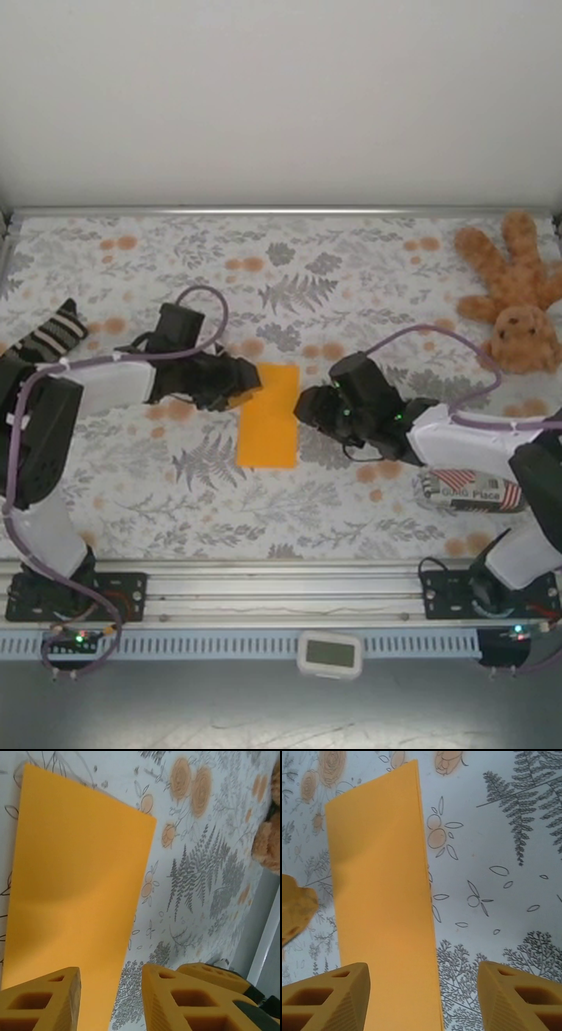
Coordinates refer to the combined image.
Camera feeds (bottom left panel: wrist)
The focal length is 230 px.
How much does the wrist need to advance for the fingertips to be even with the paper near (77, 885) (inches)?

1.5 in.

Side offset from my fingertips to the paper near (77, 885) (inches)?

0.7 in left.

